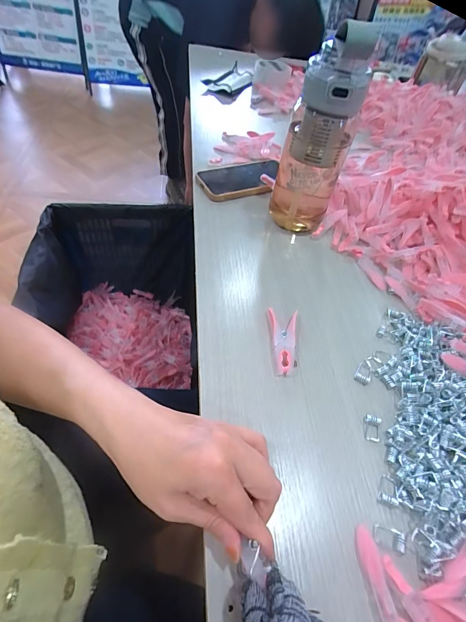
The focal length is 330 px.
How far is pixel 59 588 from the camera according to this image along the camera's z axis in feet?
0.838

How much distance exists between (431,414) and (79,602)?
0.353 metres

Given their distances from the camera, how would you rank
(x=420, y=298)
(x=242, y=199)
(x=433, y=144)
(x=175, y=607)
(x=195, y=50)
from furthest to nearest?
(x=195, y=50) → (x=433, y=144) → (x=242, y=199) → (x=420, y=298) → (x=175, y=607)

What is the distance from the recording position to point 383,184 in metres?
0.480

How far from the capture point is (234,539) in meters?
0.218

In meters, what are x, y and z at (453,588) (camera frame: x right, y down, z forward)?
(0.150, 0.189, 0.226)

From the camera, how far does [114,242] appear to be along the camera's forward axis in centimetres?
113.5

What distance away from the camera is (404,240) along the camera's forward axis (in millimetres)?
461

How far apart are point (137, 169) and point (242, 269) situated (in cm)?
165.2

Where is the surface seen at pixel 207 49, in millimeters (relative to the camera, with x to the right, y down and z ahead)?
(-77, -792, 1006)

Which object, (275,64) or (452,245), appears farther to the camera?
(275,64)

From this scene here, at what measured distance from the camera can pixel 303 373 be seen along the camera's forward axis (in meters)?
0.339

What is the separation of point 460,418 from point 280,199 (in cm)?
35.3

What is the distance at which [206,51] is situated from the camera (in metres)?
1.011

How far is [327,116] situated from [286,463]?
0.354m

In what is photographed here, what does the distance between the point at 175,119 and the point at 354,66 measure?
1300mm

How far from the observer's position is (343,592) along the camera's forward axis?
232 millimetres

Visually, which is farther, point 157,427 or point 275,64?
point 275,64

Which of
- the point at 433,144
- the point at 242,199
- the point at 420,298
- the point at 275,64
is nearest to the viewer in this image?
the point at 420,298

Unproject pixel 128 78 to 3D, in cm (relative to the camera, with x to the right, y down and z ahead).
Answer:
(-72.3, -160.7, 228.9)

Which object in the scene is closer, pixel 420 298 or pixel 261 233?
pixel 420 298

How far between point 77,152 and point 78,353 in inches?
78.79

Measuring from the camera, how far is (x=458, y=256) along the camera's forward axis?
0.431 metres
